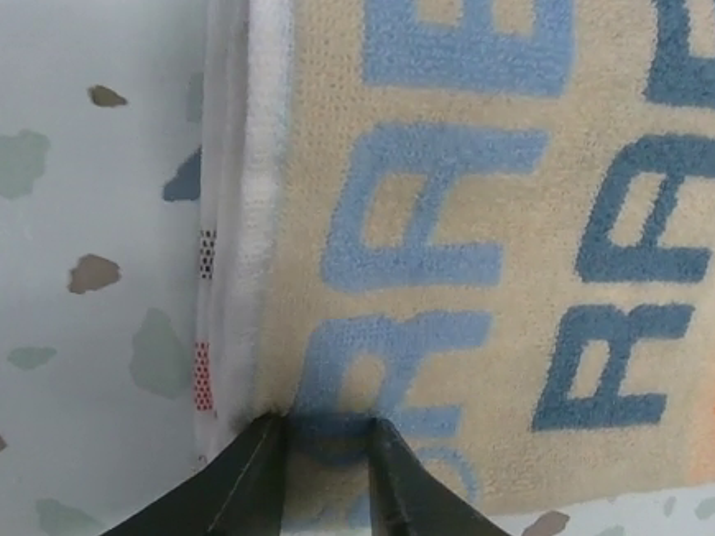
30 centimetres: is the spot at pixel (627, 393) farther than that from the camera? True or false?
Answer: False.
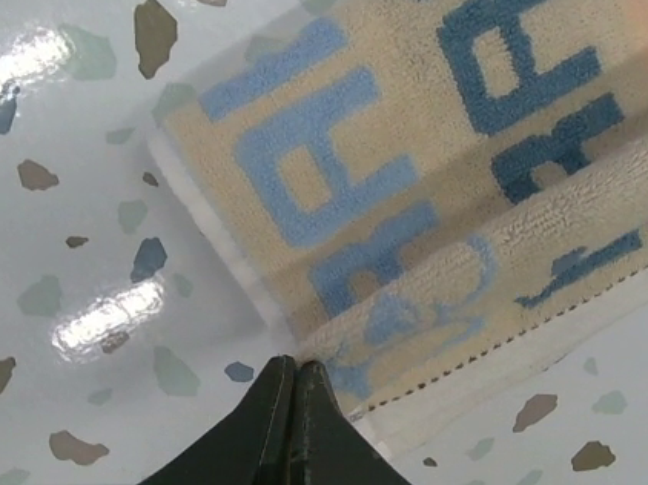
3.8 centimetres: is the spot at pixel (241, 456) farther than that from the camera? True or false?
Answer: True.
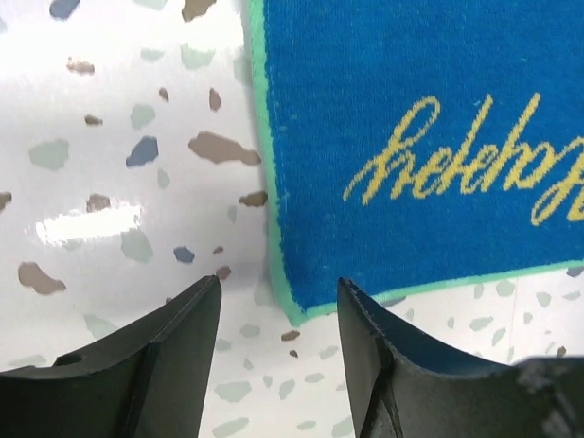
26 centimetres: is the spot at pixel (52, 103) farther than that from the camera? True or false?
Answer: False.
